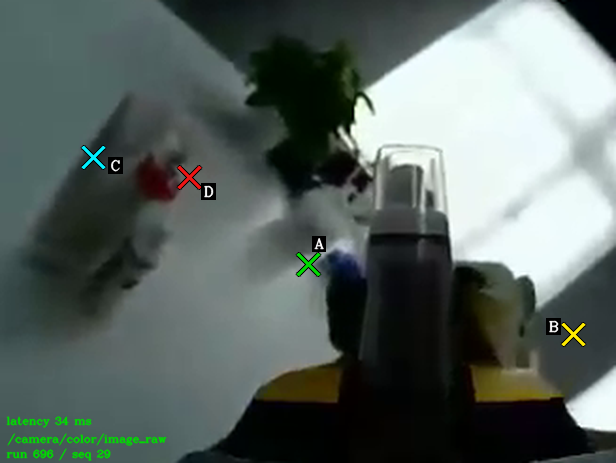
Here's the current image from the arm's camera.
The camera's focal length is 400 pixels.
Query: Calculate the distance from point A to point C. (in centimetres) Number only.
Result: 67.3
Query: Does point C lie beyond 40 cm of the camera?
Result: no
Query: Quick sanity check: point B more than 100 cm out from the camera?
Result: yes
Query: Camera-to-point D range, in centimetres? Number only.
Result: 66.3
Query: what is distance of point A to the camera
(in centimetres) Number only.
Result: 89.4
